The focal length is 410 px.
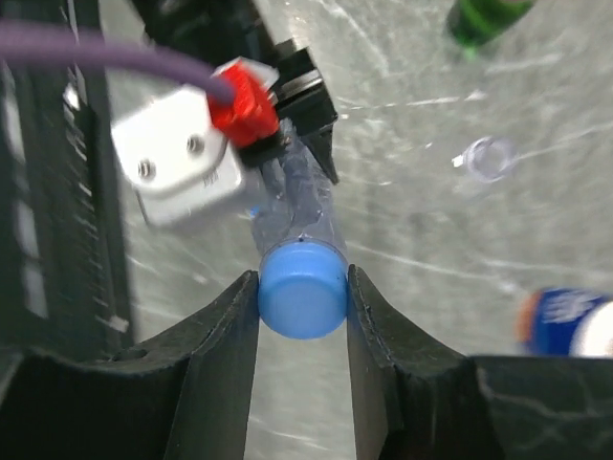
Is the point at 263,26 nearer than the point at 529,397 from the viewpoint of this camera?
No

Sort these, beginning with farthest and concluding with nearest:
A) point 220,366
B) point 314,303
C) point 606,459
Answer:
1. point 314,303
2. point 220,366
3. point 606,459

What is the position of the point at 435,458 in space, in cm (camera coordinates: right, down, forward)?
(1.4, 2.5, 4.5)

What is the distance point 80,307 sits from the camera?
44.5cm

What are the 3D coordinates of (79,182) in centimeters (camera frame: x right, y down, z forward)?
(-24.4, -5.1, 44.5)

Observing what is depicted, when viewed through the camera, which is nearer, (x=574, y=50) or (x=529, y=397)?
(x=529, y=397)

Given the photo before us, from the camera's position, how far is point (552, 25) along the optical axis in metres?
0.493

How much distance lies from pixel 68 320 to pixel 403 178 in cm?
40.1

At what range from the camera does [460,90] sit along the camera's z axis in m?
0.483

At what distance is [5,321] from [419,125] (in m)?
0.501

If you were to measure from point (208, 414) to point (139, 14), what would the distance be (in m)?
0.188

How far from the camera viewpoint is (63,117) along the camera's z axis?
1.453 feet

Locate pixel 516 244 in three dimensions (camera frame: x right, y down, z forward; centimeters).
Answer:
(25.4, 1.8, 49.1)

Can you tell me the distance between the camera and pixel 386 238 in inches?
18.75

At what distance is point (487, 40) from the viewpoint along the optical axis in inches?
18.29

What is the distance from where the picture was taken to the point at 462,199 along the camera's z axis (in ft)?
1.588

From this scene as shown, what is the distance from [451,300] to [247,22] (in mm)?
396

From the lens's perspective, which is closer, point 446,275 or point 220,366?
point 220,366

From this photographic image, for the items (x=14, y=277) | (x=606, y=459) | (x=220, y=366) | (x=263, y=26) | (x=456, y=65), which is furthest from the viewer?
(x=456, y=65)

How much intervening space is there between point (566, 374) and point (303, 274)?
104 mm

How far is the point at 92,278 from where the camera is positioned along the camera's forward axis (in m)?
0.447

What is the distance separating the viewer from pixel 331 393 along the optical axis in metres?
0.472

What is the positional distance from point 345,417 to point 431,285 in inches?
7.18
